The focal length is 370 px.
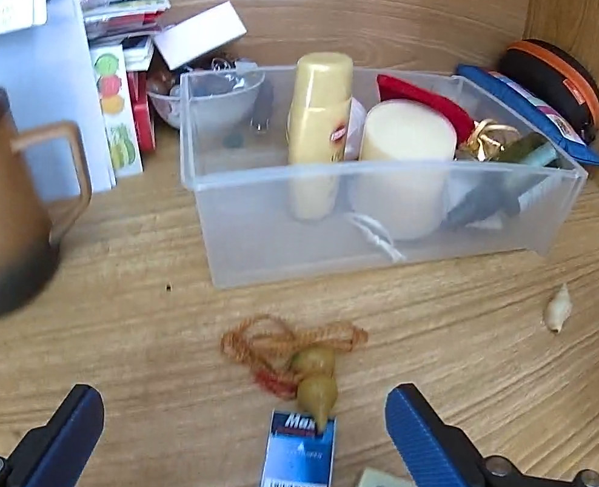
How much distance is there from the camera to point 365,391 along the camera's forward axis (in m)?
0.161

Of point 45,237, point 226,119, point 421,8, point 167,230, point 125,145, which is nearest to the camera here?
point 45,237

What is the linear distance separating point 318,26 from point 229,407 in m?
0.379

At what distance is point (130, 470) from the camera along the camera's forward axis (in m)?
0.120

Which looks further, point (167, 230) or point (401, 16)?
point (401, 16)

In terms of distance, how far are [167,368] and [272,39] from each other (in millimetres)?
341

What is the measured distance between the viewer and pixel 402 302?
203mm

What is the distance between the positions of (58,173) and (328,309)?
223mm

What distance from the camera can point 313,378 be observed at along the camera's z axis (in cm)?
14.6

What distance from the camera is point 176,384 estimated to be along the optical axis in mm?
154

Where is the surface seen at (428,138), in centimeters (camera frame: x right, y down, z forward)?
(7.2, -5.8, 19.2)

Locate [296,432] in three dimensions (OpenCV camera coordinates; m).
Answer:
(0.001, 0.075, 0.135)

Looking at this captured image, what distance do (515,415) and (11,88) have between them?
368mm

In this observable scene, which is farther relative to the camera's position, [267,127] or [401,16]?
[401,16]

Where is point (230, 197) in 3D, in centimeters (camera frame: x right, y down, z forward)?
(-2.9, -2.0, 15.5)

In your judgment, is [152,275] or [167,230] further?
[167,230]

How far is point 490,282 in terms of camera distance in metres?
0.222

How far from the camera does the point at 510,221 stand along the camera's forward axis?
0.713ft

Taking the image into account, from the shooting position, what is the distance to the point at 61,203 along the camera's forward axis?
248 millimetres

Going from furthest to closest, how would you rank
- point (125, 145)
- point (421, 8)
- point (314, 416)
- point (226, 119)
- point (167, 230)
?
point (421, 8), point (226, 119), point (125, 145), point (167, 230), point (314, 416)

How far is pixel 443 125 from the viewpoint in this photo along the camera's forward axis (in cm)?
19.8

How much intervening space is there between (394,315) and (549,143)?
165mm

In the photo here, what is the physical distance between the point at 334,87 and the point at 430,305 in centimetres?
13.0
